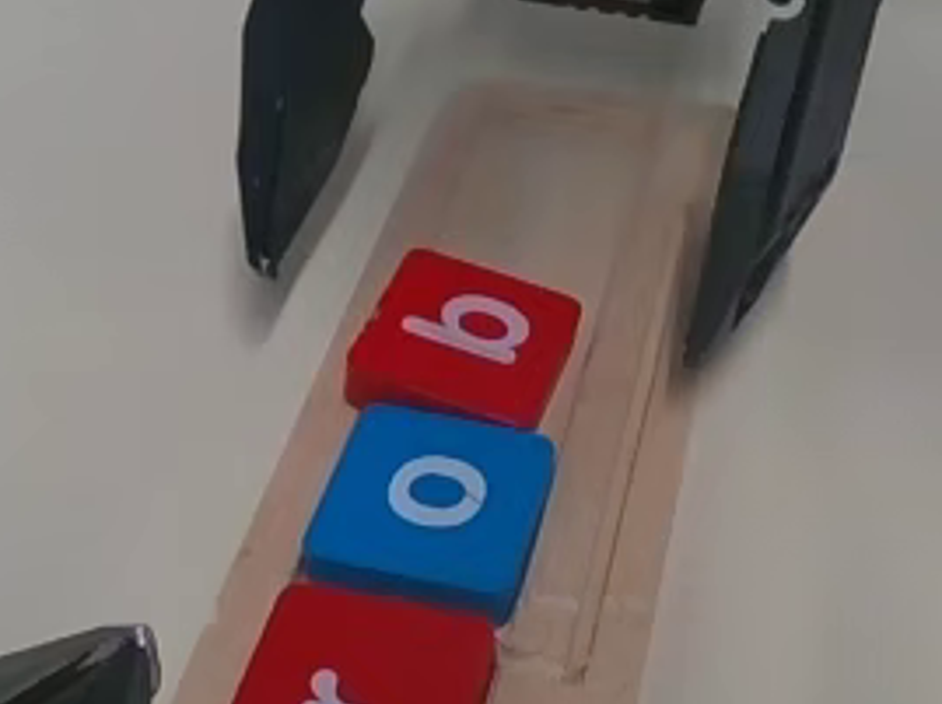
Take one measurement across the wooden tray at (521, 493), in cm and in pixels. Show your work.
Real size ~ 5.9 cm
Opposite edges: (290, 444), (670, 525)
Size in the image = sqrt((670 - 290)**2 + (525 - 444)**2) = 389 px
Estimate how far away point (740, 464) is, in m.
0.215
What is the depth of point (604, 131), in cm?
26.4
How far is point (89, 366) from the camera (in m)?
0.232
